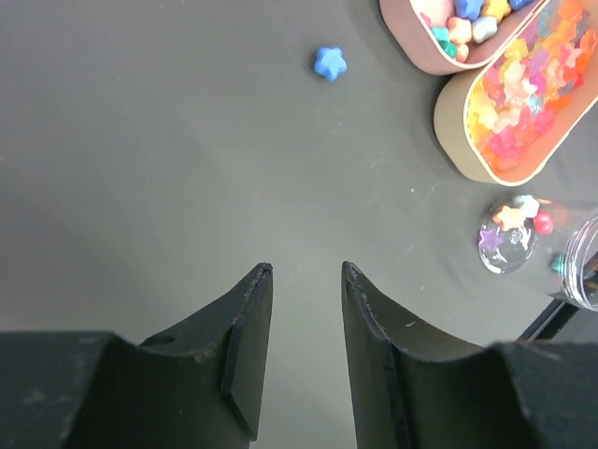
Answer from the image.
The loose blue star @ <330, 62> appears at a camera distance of 26 centimeters.
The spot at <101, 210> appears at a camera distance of 24 centimeters.
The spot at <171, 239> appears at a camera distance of 26 centimeters.
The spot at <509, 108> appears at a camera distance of 31 centimeters.
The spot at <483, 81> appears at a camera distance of 30 centimeters.
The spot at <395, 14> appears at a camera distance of 26 centimeters.
